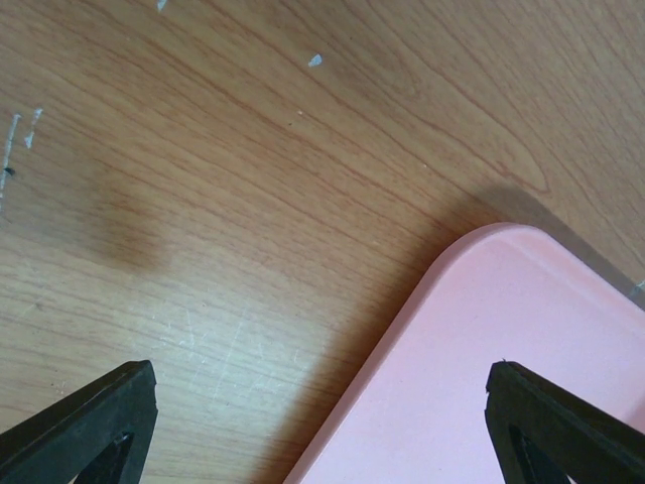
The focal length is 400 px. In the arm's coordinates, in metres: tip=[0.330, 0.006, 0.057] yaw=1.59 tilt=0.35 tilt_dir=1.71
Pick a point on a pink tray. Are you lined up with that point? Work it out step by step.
Pink tray: pixel (505, 294)
Spot straight below the gripper: (275, 297)
Offset right in the image: about 0.100 m
Offset up in the image: about -0.017 m
Image right, in the arm's axes = (cos(yaw), sin(yaw)) = (cos(1.59), sin(1.59)) = (-0.019, 1.000)
Image up, in the arm's axes = (-sin(yaw), cos(yaw)) = (-1.000, -0.019)
Move = offset right * image right + offset up * image up = 0.100 * (-0.019, 1.000) + (-0.017) * (-1.000, -0.019) = (0.015, 0.100) m
Target = tip + move = (0.330, 0.006) + (0.015, 0.100) = (0.345, 0.106) m
Distance to move = sqrt(0.015^2 + 0.100^2) = 0.101 m
Lined up (within 0.02 m)? 0.101 >= 0.02, so no
